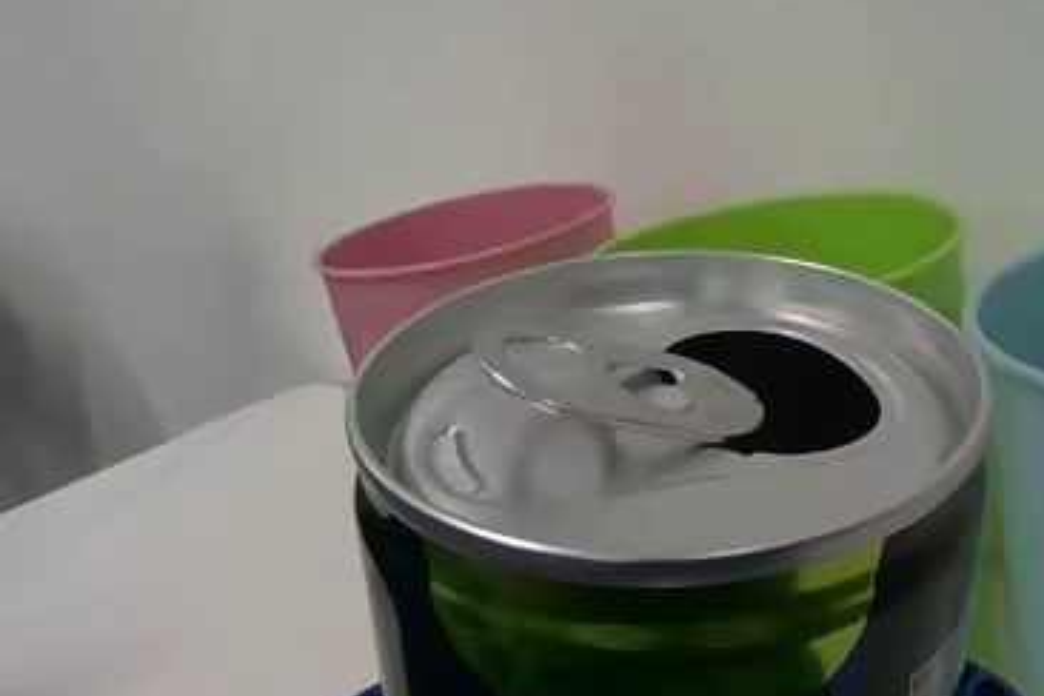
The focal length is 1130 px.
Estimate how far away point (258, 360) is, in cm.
114.6
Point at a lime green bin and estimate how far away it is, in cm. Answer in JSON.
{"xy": [877, 246], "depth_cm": 50.3}
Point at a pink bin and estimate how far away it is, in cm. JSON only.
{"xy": [372, 280], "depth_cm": 55.3}
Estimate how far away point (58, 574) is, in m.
0.81
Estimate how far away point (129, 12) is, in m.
1.08
